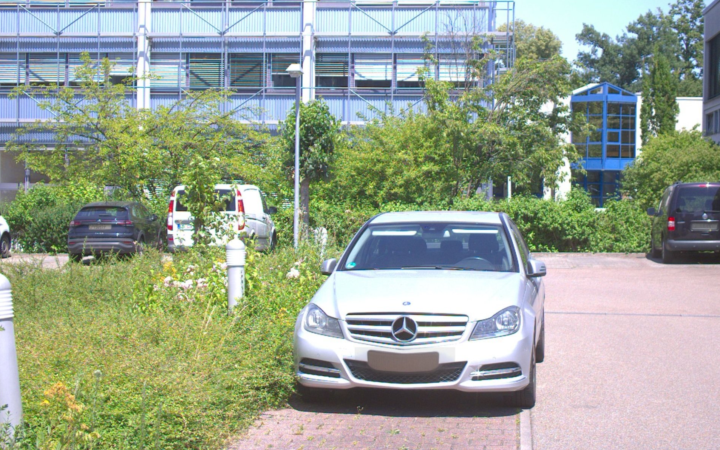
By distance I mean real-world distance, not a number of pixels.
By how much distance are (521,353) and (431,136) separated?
26043mm

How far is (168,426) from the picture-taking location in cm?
706

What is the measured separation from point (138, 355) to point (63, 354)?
4.09ft

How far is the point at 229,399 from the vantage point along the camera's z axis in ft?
26.8

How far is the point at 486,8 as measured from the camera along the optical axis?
45.2 meters

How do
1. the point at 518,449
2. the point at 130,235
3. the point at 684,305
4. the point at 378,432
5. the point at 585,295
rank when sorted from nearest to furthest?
the point at 518,449, the point at 378,432, the point at 684,305, the point at 585,295, the point at 130,235

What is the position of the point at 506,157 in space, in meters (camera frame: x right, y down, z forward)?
(4.20, -1.93, 37.21)

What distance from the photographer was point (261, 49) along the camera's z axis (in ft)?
152

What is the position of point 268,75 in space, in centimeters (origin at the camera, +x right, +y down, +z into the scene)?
(-371, -604, 5249)

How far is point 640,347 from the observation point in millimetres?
13890

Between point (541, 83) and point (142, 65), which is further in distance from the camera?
point (142, 65)

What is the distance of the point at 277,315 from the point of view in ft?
36.6

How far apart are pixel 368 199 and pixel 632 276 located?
1216 cm

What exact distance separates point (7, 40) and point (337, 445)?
138ft

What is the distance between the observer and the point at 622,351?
13.4 metres

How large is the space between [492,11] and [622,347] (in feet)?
107

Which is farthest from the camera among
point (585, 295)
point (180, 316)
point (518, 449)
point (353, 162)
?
point (353, 162)

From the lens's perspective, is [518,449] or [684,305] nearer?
[518,449]

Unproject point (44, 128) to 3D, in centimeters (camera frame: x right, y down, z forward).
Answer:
(-935, -284, 3829)

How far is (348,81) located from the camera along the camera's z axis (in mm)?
52022

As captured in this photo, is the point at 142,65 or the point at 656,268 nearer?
the point at 656,268

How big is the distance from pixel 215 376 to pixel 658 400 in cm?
373

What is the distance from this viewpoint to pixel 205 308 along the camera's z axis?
11.8 metres
